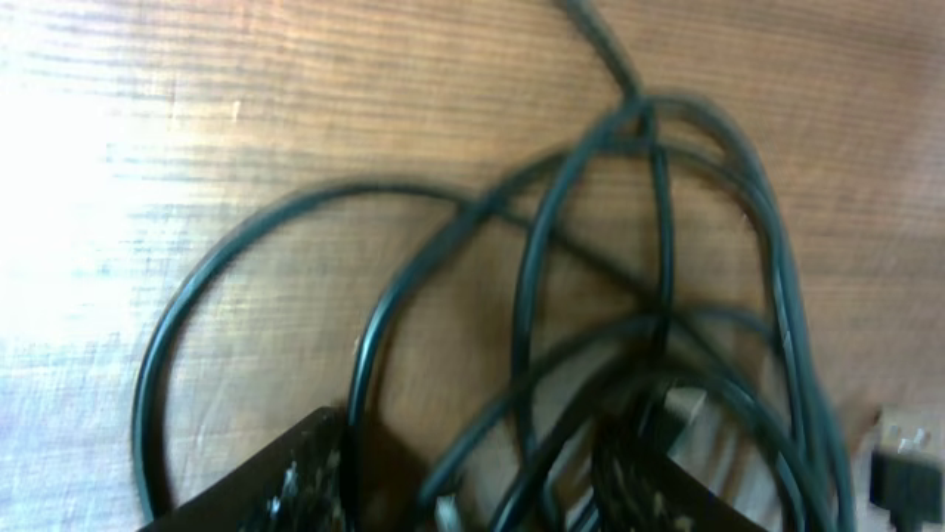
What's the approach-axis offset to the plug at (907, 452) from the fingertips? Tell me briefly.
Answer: Approx. 3.8 cm.
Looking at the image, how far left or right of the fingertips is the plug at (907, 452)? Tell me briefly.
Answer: 13.7 cm to the right or so.
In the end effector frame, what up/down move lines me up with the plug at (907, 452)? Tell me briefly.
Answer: 4.6 cm down.
